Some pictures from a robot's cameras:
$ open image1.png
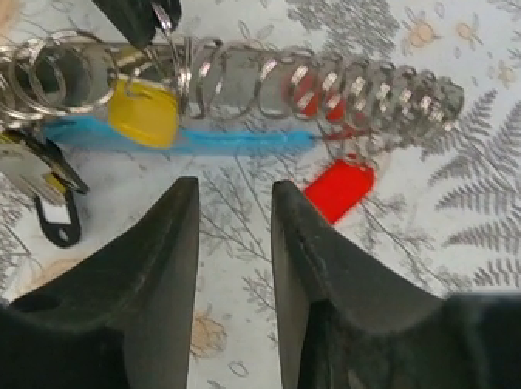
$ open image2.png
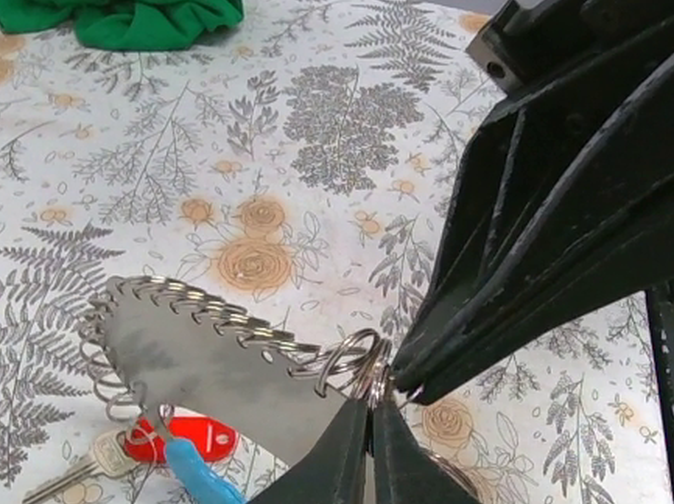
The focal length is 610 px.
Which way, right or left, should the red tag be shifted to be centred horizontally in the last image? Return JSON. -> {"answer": "right"}
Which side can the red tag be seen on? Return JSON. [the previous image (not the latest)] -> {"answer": "right"}
